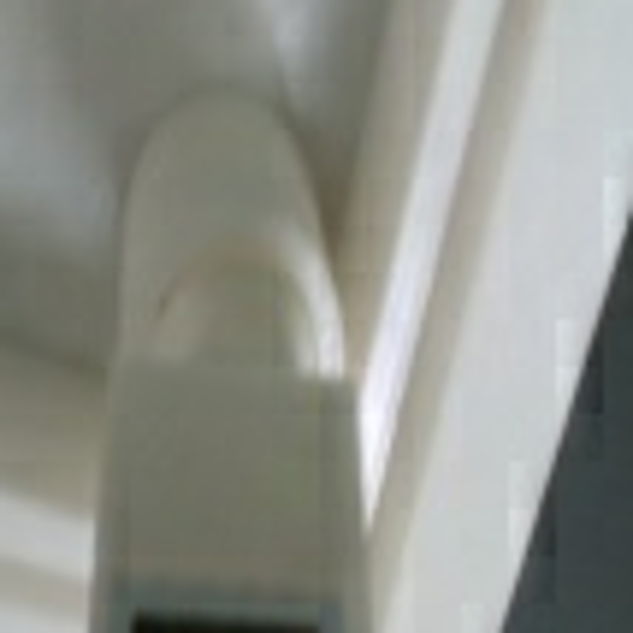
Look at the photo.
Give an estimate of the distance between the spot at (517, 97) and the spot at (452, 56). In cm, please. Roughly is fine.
approximately 1 centimeter
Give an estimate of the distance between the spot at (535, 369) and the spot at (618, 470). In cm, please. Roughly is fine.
approximately 5 centimeters
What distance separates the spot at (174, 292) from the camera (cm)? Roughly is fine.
approximately 11 centimeters
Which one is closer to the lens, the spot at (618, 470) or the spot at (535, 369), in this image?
the spot at (535, 369)
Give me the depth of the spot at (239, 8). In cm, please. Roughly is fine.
approximately 14 centimeters
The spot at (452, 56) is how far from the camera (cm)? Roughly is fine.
approximately 12 centimeters
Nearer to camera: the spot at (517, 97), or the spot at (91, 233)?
the spot at (517, 97)
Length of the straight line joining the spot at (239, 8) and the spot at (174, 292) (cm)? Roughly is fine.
approximately 4 centimeters
